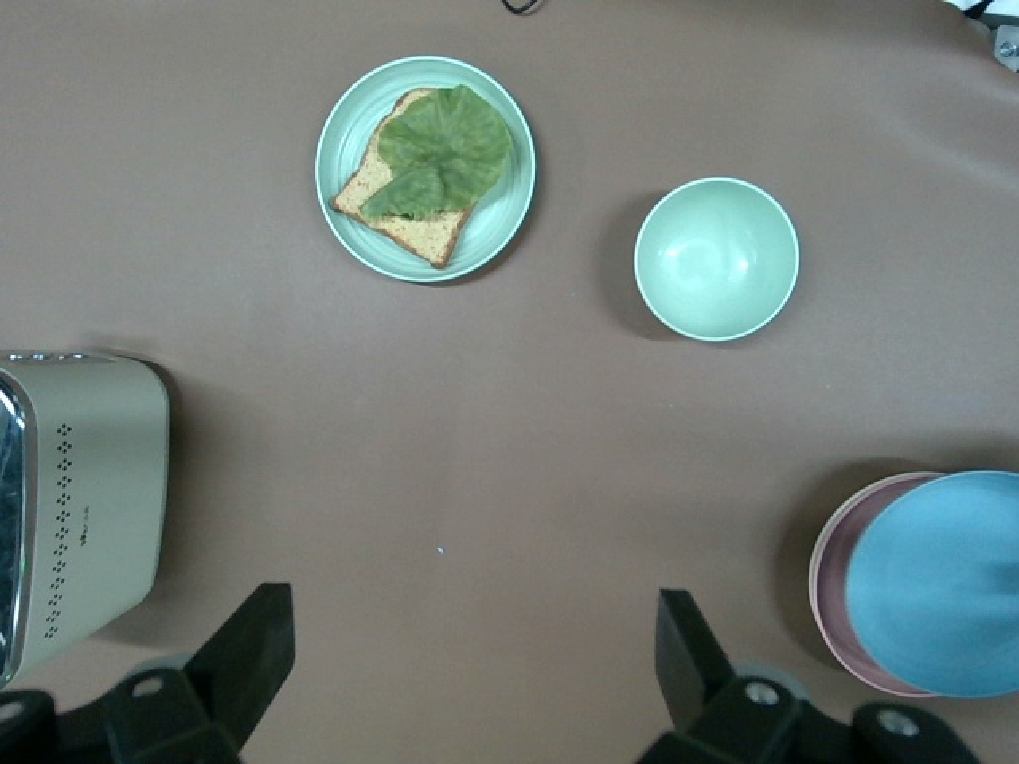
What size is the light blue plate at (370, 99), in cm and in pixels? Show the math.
Real size ≈ 20.0 cm
Edge pixels: (425, 56), (425, 280)
Apparent size = 280 − 56 = 224 px
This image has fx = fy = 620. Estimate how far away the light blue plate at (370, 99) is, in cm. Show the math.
Depth = focal length × real size / apparent size = 620 × 20.0 / 224 = 55.4 cm
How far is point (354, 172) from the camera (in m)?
0.557
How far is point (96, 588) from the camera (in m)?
0.510
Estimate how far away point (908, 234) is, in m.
0.552
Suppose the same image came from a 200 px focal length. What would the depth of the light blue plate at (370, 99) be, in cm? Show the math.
Depth = focal length × real size / apparent size = 200 × 20.0 / 224 = 17.9 cm
